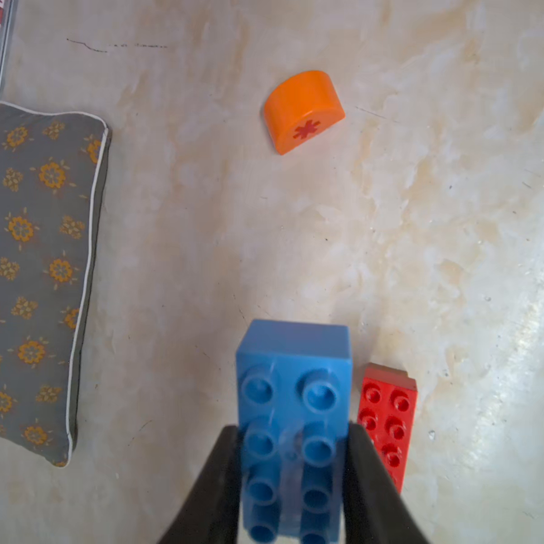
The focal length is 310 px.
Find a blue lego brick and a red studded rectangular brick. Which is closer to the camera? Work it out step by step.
Blue lego brick: pixel (293, 357), depth ≈ 8.0 cm
Red studded rectangular brick: pixel (387, 405), depth ≈ 18.3 cm
Compare the depths: 8.0 < 18.3
Closer to the camera: blue lego brick
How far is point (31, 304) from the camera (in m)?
0.320
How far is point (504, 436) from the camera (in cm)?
23.1
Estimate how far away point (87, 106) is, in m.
0.349
